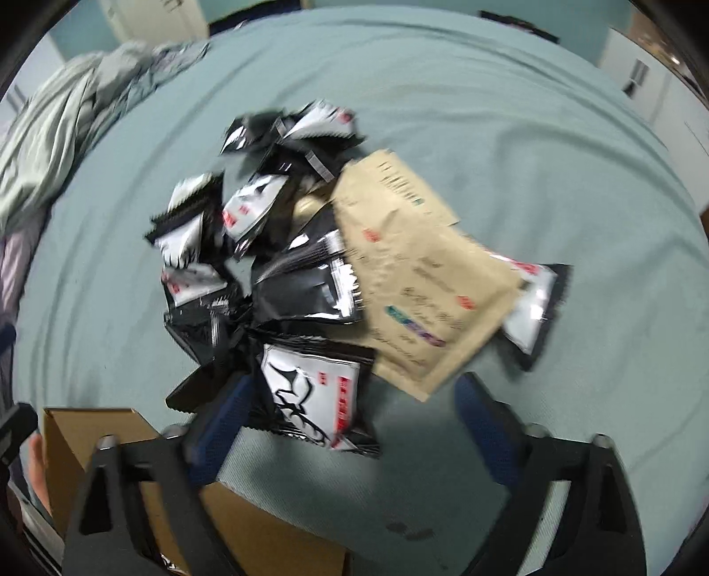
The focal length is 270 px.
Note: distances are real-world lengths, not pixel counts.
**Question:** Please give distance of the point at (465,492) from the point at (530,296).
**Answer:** ~0.111 meters

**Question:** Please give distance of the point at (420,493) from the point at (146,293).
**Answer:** ~0.227 meters

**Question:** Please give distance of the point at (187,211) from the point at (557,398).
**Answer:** ~0.254 meters

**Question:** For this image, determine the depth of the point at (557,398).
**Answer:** ~0.121 meters

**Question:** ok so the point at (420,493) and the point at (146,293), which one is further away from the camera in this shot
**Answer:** The point at (146,293)

